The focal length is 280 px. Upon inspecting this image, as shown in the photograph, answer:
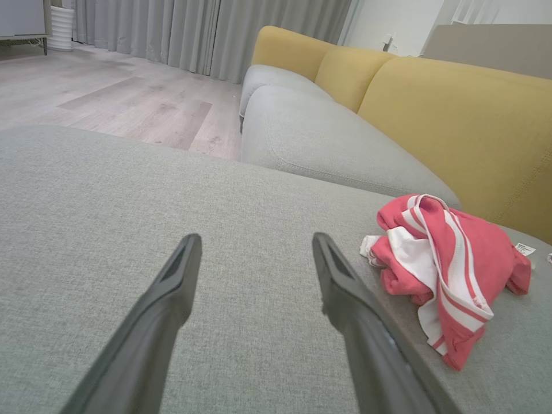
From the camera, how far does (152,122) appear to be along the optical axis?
1563 mm

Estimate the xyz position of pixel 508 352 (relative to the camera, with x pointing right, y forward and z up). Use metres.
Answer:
(0.209, 0.251, -0.131)

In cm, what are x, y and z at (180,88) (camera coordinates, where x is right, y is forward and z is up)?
(-83.5, 243.1, 103.3)

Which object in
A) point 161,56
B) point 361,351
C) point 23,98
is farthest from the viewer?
point 161,56

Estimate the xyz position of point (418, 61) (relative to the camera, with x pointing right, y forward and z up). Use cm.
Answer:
(64.3, 132.9, 66.1)

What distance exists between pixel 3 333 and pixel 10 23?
8.852ft

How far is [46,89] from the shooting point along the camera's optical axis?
5.073 ft

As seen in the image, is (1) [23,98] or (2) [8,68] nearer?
(1) [23,98]

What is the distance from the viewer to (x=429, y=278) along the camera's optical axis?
0.227 metres

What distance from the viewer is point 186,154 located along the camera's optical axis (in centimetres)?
44.0

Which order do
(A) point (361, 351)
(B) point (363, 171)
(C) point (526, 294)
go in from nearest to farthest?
1. (A) point (361, 351)
2. (C) point (526, 294)
3. (B) point (363, 171)

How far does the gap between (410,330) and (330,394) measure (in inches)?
3.90

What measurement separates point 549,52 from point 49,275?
1.514 m

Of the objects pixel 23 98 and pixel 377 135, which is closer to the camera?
pixel 377 135

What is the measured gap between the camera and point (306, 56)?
2.634 meters

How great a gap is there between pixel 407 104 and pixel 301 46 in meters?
1.742

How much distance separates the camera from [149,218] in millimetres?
261

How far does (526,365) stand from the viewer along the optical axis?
0.809ft

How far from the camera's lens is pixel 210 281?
0.220m

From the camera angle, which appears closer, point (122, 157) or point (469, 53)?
point (122, 157)

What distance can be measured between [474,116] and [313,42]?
7.078 ft

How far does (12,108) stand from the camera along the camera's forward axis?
1.225 meters

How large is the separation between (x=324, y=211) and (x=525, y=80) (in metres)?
0.830
